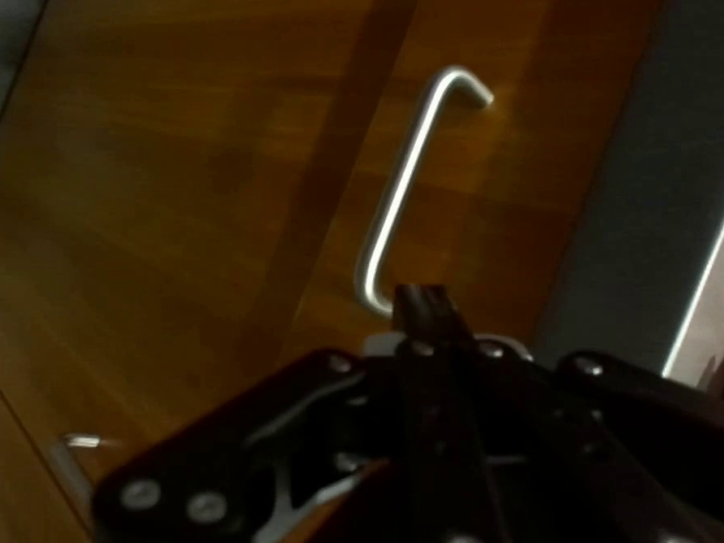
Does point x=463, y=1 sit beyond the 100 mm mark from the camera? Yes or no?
yes
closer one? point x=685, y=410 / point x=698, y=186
point x=685, y=410
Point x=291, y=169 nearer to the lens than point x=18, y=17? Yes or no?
yes
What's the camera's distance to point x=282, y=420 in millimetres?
102 mm
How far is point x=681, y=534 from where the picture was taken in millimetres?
74 mm
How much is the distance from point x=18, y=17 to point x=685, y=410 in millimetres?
934 mm
